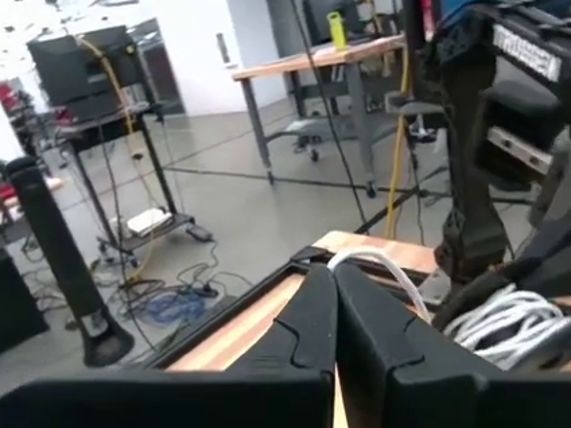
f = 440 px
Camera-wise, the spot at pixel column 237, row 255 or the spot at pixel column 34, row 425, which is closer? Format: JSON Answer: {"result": "spot at pixel column 34, row 425"}
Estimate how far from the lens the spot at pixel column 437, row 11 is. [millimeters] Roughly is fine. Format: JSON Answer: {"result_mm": 824}
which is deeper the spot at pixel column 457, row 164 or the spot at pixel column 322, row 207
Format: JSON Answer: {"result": "spot at pixel column 322, row 207"}
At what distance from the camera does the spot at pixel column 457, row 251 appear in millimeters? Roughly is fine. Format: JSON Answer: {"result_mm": 620}
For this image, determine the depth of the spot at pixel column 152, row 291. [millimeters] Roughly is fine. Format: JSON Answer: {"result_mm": 2520}
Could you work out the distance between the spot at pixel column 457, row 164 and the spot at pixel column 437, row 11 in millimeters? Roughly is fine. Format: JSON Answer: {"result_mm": 422}
